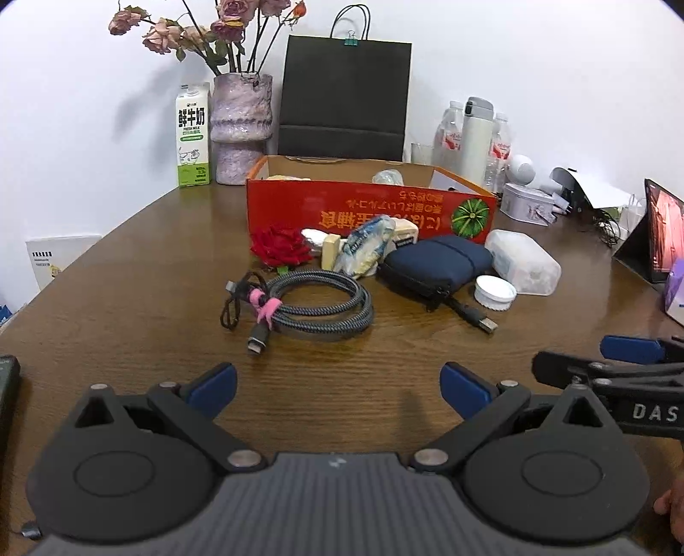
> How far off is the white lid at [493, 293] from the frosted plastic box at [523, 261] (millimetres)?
66 millimetres
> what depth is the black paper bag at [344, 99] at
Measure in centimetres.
55.2 centimetres
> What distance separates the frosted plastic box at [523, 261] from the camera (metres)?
0.291 metres
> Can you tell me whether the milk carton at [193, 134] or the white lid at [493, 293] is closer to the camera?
the white lid
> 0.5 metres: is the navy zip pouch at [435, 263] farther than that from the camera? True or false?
false
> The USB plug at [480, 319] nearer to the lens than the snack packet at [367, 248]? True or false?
true
